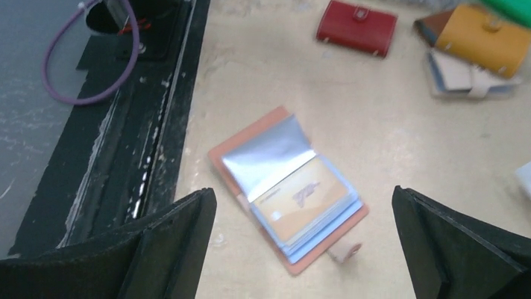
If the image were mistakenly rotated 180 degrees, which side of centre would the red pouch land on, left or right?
Left
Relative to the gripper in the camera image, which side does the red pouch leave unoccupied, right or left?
Left
